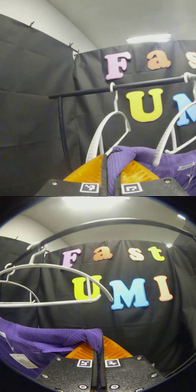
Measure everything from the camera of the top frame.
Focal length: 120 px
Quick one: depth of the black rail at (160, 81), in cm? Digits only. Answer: 29.3
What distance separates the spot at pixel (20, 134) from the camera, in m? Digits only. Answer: 0.620
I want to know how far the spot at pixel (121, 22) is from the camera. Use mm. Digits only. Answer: 1959
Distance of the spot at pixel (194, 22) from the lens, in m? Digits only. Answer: 1.414
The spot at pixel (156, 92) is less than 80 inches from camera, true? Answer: Yep
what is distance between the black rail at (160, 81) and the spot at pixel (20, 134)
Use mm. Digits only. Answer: 809
